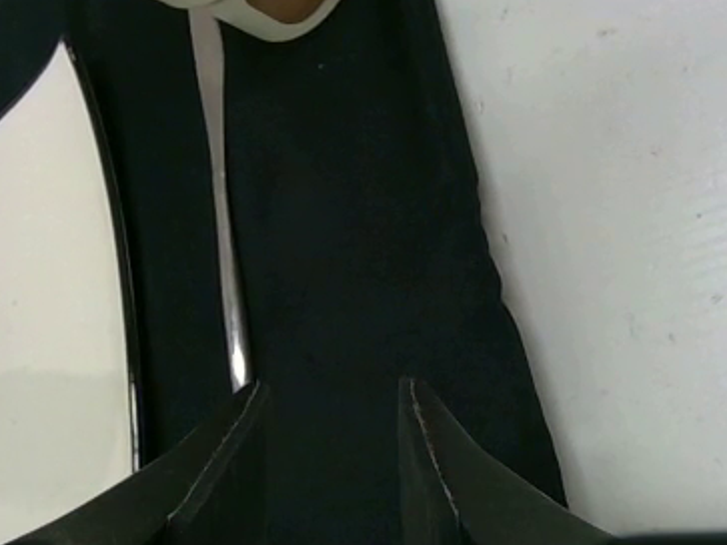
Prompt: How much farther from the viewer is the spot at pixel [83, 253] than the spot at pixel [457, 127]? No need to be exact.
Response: Roughly 9cm.

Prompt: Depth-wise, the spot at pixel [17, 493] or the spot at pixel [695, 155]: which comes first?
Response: The spot at pixel [695, 155].

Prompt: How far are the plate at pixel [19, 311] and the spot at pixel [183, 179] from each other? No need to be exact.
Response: Roughly 12cm.

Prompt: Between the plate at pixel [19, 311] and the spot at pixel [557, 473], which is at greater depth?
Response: The plate at pixel [19, 311].

